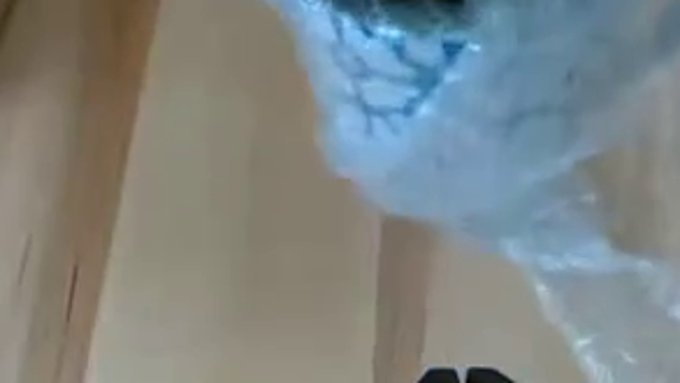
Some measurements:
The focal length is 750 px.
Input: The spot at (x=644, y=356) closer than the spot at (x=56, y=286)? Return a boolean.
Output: true
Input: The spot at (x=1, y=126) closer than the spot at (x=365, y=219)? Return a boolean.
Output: false
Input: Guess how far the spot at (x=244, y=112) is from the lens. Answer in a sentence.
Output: The camera sees the spot at (x=244, y=112) at a depth of 273 mm.
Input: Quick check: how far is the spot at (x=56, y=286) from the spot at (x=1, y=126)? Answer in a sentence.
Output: The direct distance between the spot at (x=56, y=286) and the spot at (x=1, y=126) works out to 71 mm.
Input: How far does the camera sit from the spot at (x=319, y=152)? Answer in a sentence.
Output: The camera sees the spot at (x=319, y=152) at a depth of 262 mm.
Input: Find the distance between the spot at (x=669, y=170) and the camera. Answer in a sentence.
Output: In camera coordinates, the spot at (x=669, y=170) has a depth of 238 mm.
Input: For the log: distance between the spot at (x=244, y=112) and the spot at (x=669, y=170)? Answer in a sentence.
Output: Between the spot at (x=244, y=112) and the spot at (x=669, y=170), the distance is 146 mm.
